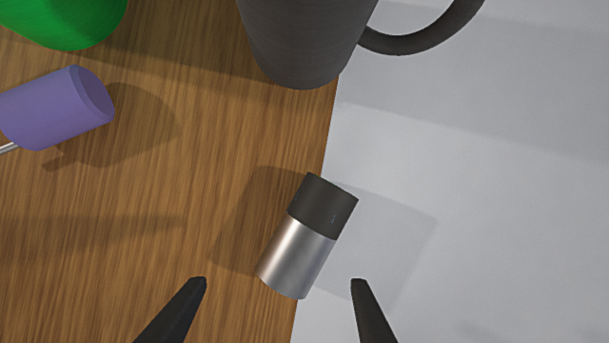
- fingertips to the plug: 11.9 centimeters left, 5.7 centimeters up, 5.8 centimeters forward
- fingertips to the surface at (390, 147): 6.3 centimeters right, 3.1 centimeters up, 8.8 centimeters forward
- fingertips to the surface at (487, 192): 12.7 centimeters right, 0.3 centimeters up, 8.3 centimeters forward
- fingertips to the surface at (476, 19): 12.1 centimeters right, 11.0 centimeters up, 11.8 centimeters forward
